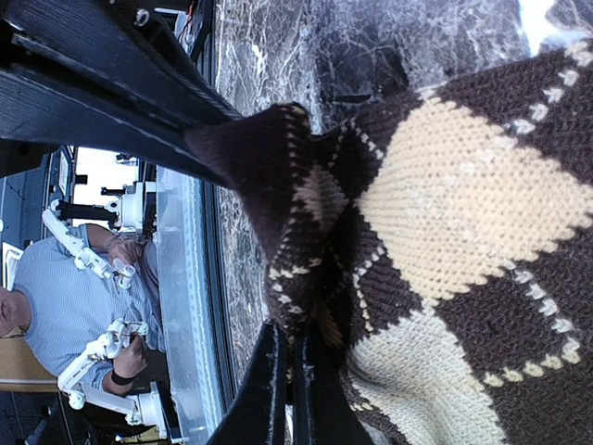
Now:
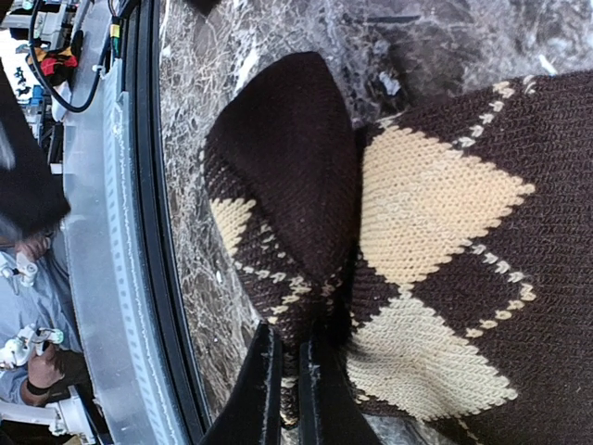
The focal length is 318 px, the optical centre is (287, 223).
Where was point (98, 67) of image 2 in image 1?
hidden
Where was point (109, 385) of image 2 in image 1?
[181, 384]
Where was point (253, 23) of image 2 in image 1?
[268, 92]
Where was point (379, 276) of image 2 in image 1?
moved
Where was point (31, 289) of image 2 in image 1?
[125, 292]
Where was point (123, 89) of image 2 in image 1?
hidden
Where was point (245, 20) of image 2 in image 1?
[263, 88]
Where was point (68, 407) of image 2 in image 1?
[146, 400]
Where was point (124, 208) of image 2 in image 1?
[194, 236]
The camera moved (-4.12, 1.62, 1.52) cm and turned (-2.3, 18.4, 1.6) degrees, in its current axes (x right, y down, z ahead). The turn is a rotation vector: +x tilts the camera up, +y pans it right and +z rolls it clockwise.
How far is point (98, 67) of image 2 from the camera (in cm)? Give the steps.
In image 1: hidden, so can't triangulate
Depth ≈ 28.7 cm
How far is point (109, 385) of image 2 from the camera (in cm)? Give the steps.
In image 1: (181, 384)
Lens distortion: too large to triangulate
Depth ≈ 35.9 cm
